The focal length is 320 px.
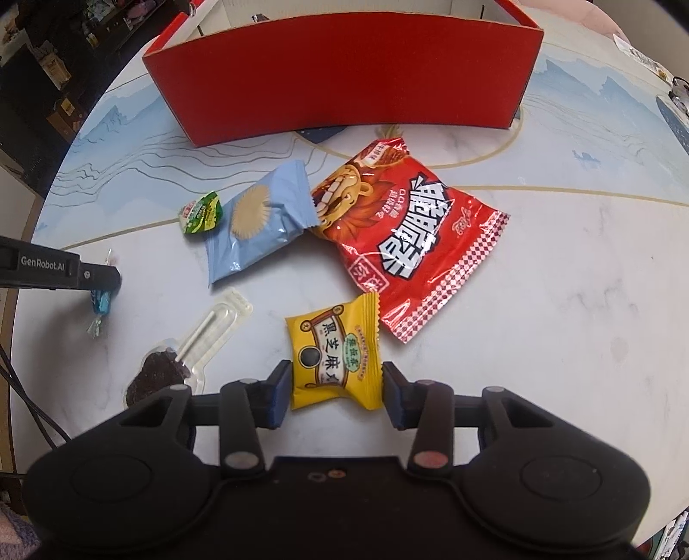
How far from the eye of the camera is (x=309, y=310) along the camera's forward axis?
19.1cm

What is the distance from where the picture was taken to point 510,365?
0.170m

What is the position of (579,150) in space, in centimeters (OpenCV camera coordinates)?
(23.0, -13.6, 21.9)

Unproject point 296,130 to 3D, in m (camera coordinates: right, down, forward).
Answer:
(-0.036, -0.135, 0.242)

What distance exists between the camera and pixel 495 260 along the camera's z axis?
0.192 meters

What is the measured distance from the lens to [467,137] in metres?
0.228

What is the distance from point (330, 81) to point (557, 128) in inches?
8.73

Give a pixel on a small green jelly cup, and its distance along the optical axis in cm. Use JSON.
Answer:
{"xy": [202, 214], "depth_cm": 20.0}

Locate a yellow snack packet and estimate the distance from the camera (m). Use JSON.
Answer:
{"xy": [334, 353], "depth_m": 0.141}

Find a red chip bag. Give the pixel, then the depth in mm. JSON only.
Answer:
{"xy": [409, 228], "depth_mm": 175}

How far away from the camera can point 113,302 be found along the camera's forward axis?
0.206 m

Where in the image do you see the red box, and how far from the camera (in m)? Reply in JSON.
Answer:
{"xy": [344, 73], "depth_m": 0.183}

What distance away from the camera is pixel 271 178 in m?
0.186

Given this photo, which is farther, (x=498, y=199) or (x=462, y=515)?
(x=498, y=199)

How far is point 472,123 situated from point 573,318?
175mm

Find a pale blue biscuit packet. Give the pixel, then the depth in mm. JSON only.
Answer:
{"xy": [259, 219], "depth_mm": 180}

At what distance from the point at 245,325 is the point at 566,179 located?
0.907 ft

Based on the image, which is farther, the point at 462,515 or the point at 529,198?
the point at 529,198

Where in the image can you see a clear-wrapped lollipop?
(181, 358)

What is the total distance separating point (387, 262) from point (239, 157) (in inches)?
6.22

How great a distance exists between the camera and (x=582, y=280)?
0.181 meters

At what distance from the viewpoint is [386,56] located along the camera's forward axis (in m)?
0.167

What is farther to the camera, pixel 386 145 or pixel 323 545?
pixel 386 145
